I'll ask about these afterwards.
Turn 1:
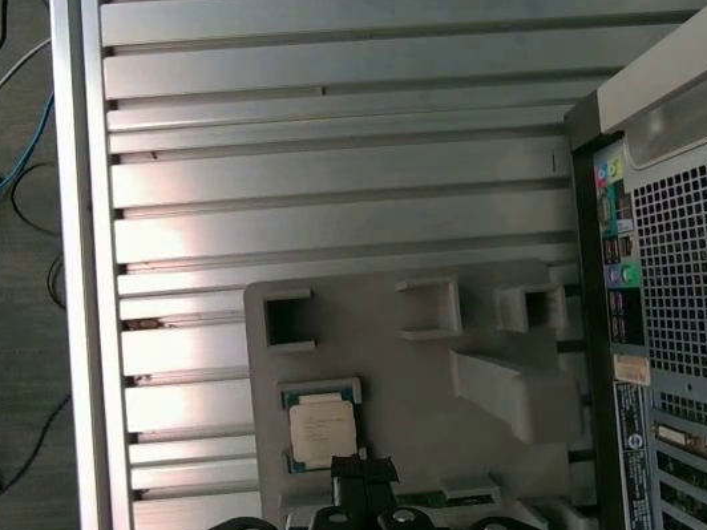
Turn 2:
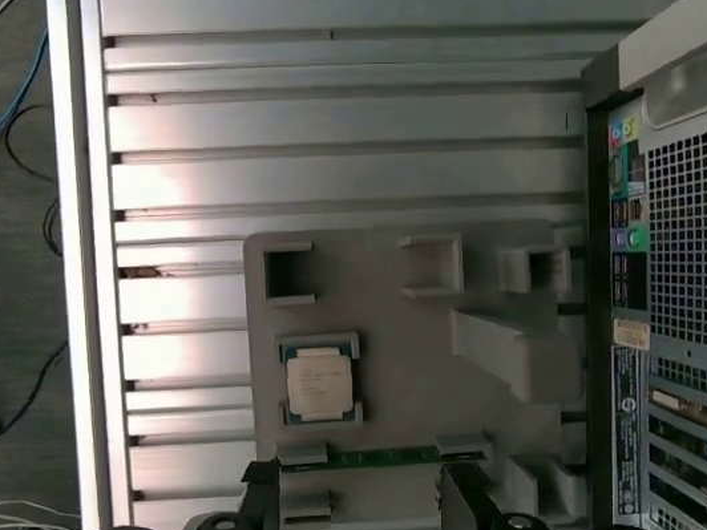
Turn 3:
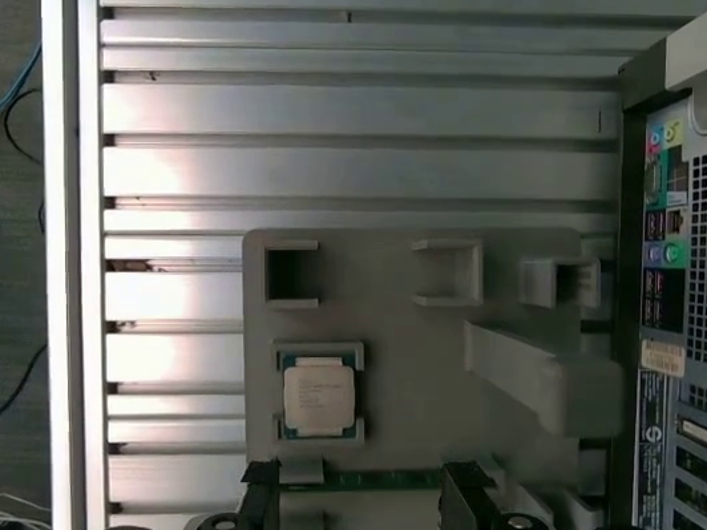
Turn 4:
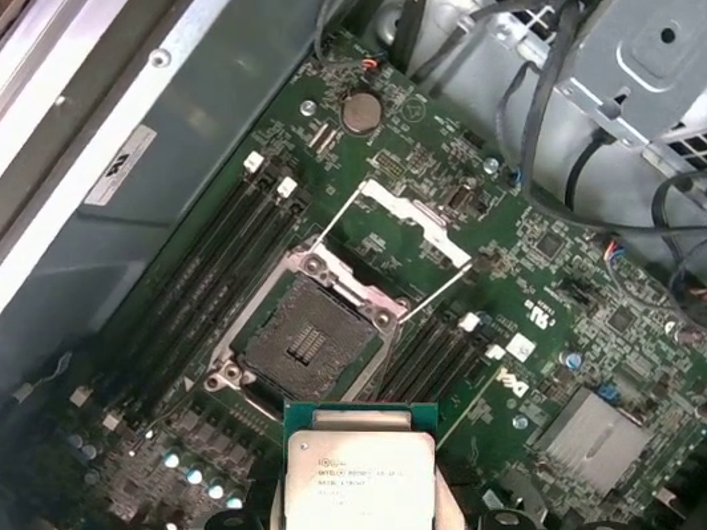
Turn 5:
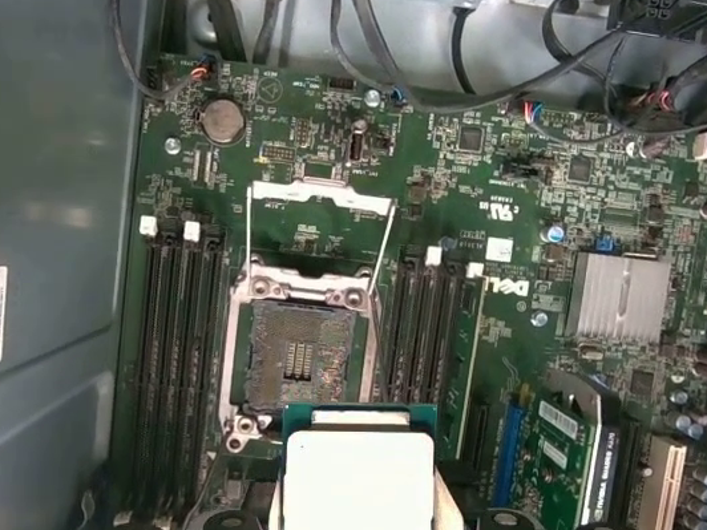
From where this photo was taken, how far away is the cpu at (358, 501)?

14.4 cm

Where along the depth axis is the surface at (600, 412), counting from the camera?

21.3 cm

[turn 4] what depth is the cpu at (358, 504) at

14.5 cm

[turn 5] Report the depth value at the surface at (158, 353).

26.1 cm

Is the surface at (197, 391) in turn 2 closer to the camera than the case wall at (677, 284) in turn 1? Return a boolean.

false

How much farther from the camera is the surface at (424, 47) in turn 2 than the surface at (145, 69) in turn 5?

11.5 cm

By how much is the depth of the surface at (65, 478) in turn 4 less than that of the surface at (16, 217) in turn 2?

84.1 cm

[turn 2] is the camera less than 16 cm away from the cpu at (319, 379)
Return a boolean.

false

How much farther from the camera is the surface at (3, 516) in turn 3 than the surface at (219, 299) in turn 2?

74.5 cm

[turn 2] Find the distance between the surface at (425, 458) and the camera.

35.4 cm

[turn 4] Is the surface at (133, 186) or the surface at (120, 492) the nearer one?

the surface at (133, 186)

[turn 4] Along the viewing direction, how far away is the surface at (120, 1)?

28.6 cm

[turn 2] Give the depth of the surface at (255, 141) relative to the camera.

36.1 cm

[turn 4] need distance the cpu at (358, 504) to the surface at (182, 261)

17.1 cm

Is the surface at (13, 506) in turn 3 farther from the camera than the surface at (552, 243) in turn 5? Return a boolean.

true

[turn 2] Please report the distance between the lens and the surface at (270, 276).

33.0 cm

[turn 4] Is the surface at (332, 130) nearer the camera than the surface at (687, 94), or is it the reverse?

the surface at (687, 94)

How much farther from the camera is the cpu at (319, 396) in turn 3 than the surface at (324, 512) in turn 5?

17.2 cm

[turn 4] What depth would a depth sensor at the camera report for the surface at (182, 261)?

27.2 cm

